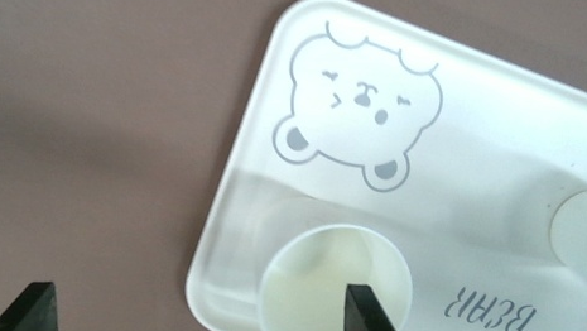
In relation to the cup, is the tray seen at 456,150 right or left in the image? right
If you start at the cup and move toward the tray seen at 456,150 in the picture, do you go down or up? up
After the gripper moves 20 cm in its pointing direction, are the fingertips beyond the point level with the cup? Yes
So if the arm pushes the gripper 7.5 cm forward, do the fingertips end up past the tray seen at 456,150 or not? No
